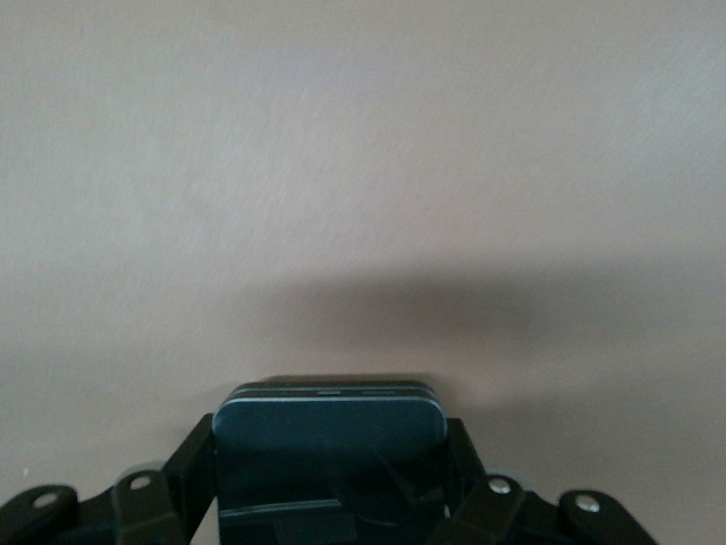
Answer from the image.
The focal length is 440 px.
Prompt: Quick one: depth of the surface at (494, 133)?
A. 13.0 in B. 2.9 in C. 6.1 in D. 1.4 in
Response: C.

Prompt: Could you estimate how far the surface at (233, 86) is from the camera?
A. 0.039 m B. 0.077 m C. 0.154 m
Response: C.

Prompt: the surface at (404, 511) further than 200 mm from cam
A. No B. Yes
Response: A.

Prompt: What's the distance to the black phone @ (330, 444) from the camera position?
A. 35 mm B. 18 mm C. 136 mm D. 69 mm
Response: C.

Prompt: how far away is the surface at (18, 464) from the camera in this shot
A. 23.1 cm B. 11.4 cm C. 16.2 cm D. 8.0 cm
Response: C.

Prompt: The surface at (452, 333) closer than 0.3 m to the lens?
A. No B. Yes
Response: B.

